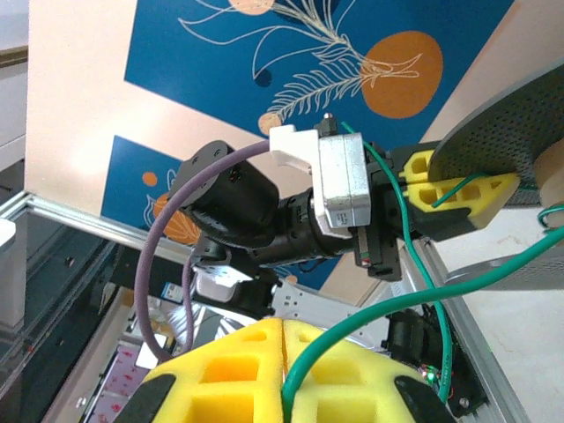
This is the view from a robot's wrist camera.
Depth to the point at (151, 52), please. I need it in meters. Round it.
0.67m.
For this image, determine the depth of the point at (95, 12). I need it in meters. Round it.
It's roughly 0.64m from the lens.
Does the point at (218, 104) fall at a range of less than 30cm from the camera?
no
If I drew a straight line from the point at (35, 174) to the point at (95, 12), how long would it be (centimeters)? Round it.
Around 41cm, point to point.
